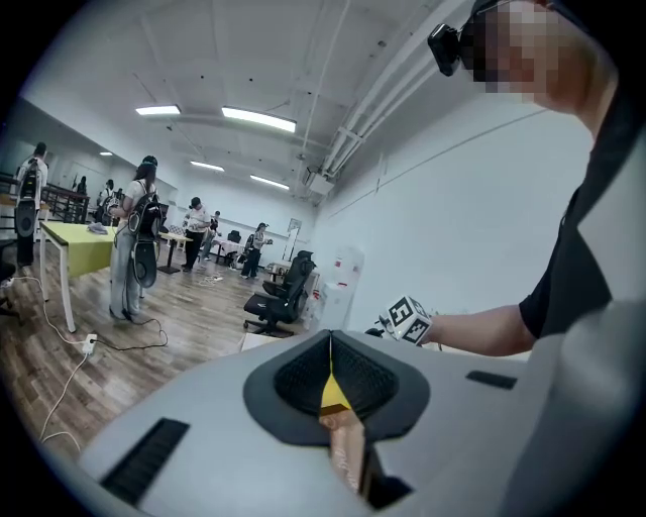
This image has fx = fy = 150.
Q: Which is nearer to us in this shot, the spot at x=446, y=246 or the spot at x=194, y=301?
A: the spot at x=446, y=246
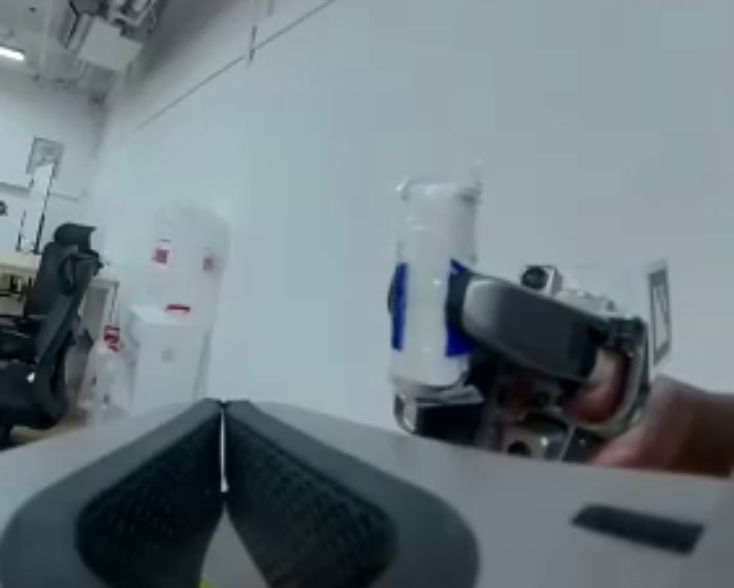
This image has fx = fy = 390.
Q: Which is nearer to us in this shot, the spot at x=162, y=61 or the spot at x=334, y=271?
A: the spot at x=334, y=271
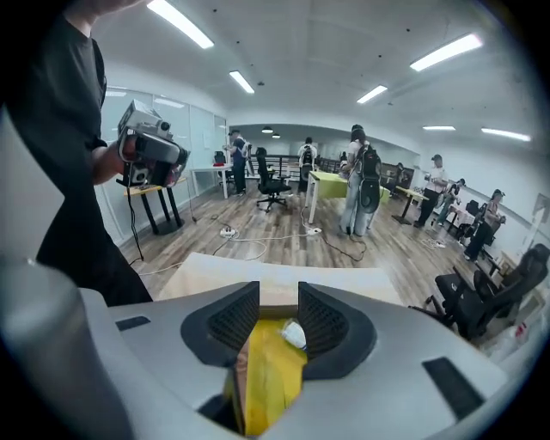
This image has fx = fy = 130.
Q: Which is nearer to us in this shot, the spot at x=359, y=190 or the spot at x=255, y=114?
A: the spot at x=359, y=190
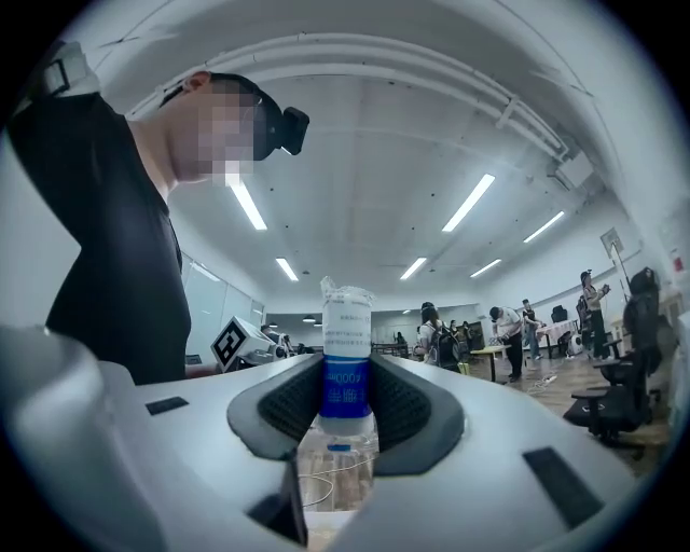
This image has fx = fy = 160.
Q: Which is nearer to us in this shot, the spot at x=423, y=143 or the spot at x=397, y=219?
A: the spot at x=423, y=143
